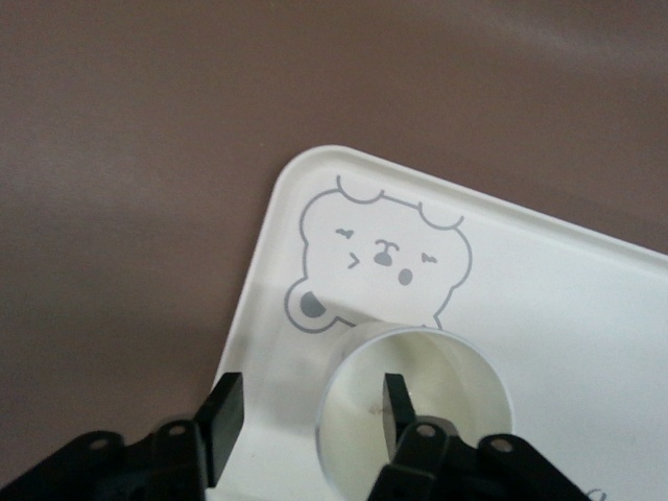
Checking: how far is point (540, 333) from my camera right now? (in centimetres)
23.9
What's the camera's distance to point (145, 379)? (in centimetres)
21.9
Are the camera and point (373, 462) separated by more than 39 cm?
no
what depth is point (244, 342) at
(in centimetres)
22.1
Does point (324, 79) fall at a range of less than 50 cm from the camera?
yes
